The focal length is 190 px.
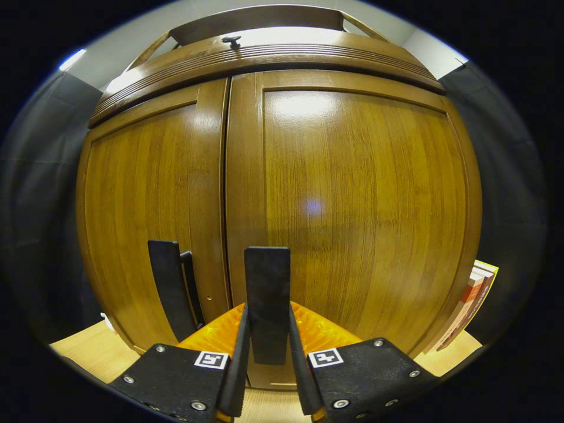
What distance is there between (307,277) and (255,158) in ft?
0.46

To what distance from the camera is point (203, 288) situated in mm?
173

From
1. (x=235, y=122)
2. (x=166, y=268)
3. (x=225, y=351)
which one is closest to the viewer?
(x=225, y=351)

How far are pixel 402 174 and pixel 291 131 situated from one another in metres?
0.13

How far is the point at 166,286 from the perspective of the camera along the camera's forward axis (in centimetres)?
14.1

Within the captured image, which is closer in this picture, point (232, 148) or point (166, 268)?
point (166, 268)

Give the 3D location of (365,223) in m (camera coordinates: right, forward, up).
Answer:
(0.083, 0.173, -0.013)

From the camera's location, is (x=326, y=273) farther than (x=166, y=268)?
Yes

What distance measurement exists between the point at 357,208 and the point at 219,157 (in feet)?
0.47

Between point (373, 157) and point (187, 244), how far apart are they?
0.22 metres

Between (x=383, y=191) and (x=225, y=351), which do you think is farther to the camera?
(x=383, y=191)

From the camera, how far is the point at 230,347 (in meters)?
0.07

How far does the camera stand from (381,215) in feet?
0.57

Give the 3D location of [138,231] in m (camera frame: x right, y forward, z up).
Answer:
(-0.172, 0.178, -0.027)

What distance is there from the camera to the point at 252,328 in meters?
0.11

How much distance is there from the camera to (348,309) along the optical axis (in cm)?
18.1

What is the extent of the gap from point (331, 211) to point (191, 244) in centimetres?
14.3

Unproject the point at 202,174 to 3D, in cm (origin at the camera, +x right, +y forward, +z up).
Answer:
(-7.5, 16.5, 4.0)

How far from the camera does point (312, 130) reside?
0.17m

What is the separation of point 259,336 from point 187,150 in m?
0.21

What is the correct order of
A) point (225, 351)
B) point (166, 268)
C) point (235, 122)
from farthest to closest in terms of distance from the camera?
1. point (235, 122)
2. point (166, 268)
3. point (225, 351)

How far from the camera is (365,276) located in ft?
0.58

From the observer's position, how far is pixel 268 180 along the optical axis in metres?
0.17
